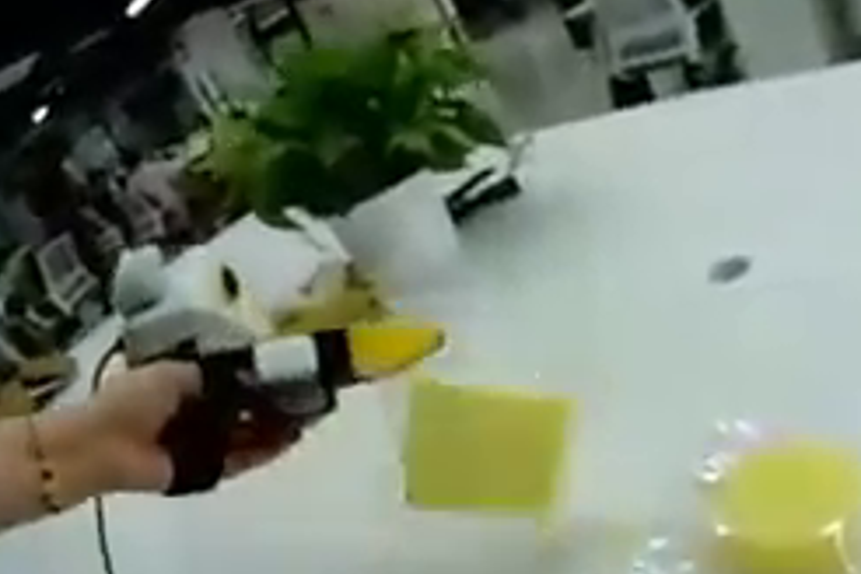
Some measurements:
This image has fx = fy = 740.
When handing tools across in bottom-to-top image order, which of the round yellow block near (785, 502) or the potted plant near (344, 145) passes over first?
A) the round yellow block
B) the potted plant
-> A
With view-space z negative in front of the camera, would the square yellow block near (484, 449) or the potted plant near (344, 145) have a z of smaller magnitude? Choose the potted plant near (344, 145) or the square yellow block near (484, 449).
A) the potted plant
B) the square yellow block
-> B
Suppose someone exchanges the positions of the square yellow block near (484, 449) and the round yellow block near (785, 502); where would the square yellow block near (484, 449) sit relative to the round yellow block near (785, 502) in the photo, left or right?
A) left
B) right
-> B
To push the round yellow block near (785, 502) off the farther of the photo's left and right edges, which side of it do I poke, left or right?
A) right
B) left
-> A
If a robot cleared objects in order of distance from the camera, nearest first, would the potted plant near (344, 145) be cleared before the square yellow block near (484, 449)?
A) no
B) yes
-> A
Of the potted plant near (344, 145) or the square yellow block near (484, 449), which would a left-moving sweep hit last?
A) the square yellow block
B) the potted plant
-> B
